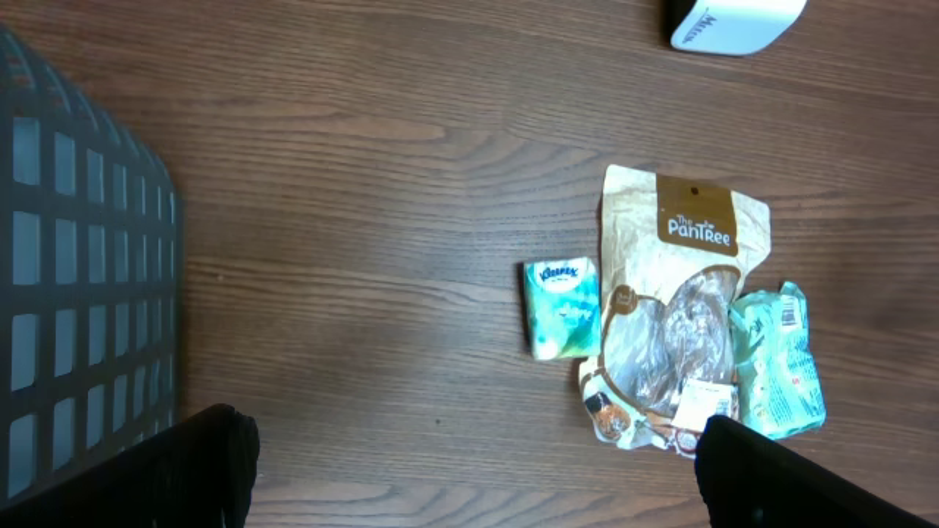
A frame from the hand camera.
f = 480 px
<question>Treating the picture as a map oriented with south at the top, which is further south: the teal packet at (778,374) or the brown Pantree pouch?</question>
<answer>the brown Pantree pouch</answer>
<question>Scanning the photo from its right edge to its left, does the centre come after or before the brown Pantree pouch?</question>
<answer>after</answer>
<question>Would the test x > width / 2 evaluate to true for the brown Pantree pouch?</question>
<answer>yes</answer>
<question>For a loop over y counting up from 0 in top-left-origin pixel coordinates, which is reached first, the brown Pantree pouch or the teal packet at (778,374)?</question>
<answer>the brown Pantree pouch</answer>
